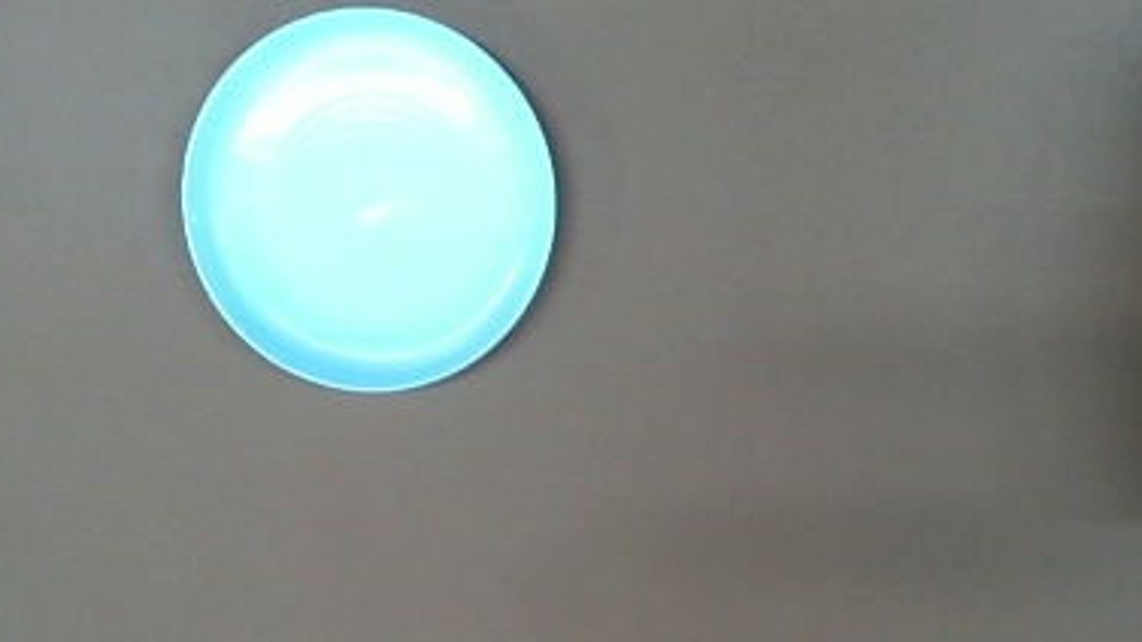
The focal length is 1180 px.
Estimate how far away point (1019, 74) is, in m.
0.566
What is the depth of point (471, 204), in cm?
58.7
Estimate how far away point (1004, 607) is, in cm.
62.4
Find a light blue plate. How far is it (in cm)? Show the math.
Location: (371, 177)
Edge pixels: (234, 65), (504, 334)
Apparent size = √((504 − 234)² + (334 − 65)²) = 381 px
True size ≈ 18.5 cm
Distance from the camera = focal length × true size / apparent size = 1180 × 18.5 / 381 = 57.3 cm
